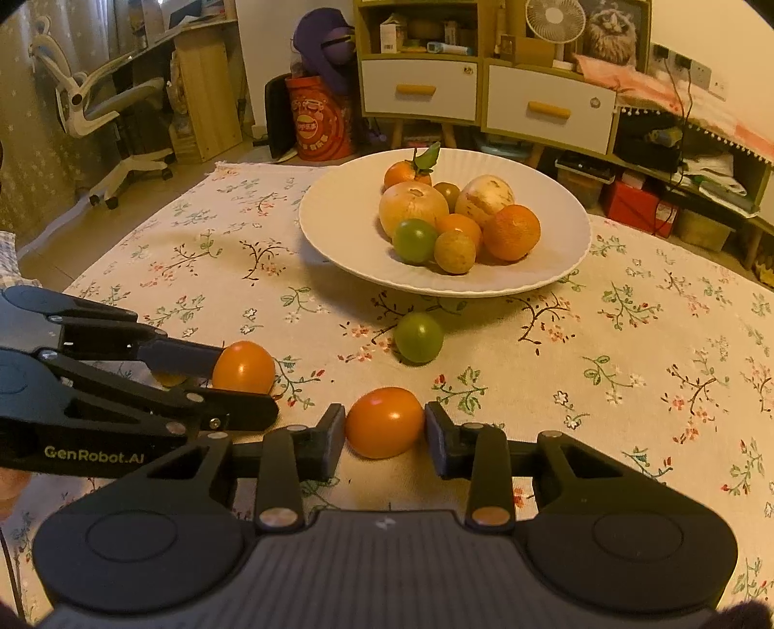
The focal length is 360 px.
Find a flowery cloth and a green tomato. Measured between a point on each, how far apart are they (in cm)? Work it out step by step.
Flowery cloth: at (646, 357), depth ≈ 17.9 cm
Green tomato: at (417, 337), depth ≈ 18.7 cm
Offset across the image ≈ 14.6 cm
Depth offset = 18.7 − 17.9 = 0.8 cm
Distance = √(offset across the image² + depth offset²) = √(14.6² + 0.8²) = 14.6 cm
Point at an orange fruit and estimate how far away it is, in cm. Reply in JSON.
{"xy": [512, 232], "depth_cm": 20.5}
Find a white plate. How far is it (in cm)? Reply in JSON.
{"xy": [339, 208], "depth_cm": 26.3}
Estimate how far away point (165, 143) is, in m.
1.502
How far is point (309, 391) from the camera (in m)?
0.189
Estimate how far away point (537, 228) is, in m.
0.206
